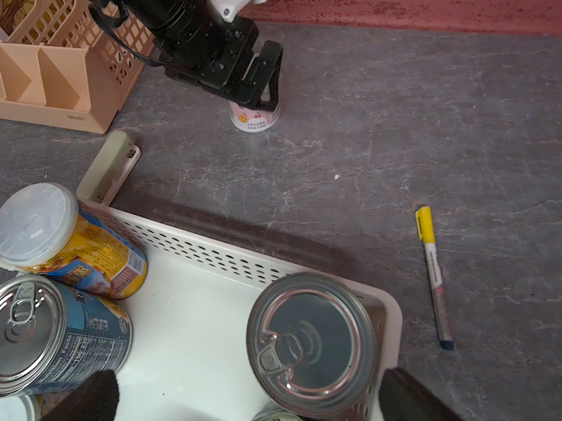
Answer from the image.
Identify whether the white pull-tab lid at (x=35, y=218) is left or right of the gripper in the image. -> left
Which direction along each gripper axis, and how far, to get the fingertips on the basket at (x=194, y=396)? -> 5.2 centimetres to the left, 18.5 centimetres down, 12.2 centimetres forward
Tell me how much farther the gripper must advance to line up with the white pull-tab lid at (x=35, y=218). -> 13.8 centimetres
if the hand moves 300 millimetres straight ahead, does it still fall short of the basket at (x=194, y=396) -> nope
